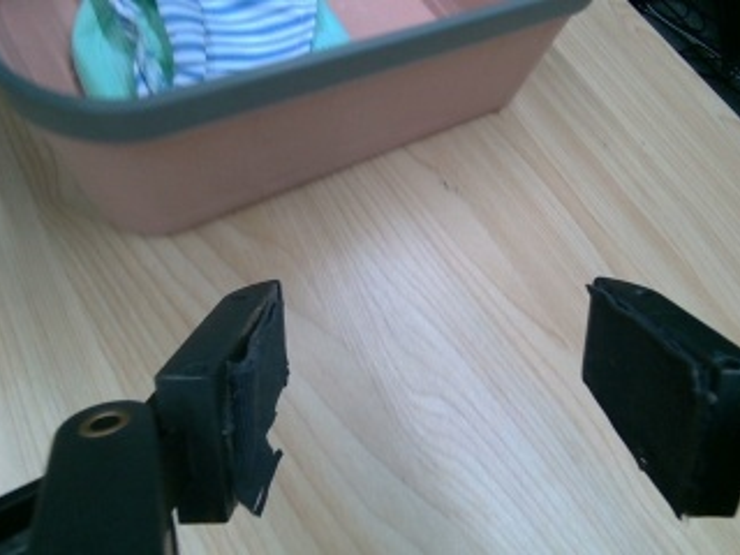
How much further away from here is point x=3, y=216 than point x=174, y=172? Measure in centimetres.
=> 3.4 cm
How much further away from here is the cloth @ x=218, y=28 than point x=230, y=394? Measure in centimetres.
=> 17.6 cm
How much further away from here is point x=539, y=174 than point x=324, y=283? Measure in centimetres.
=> 5.5 cm
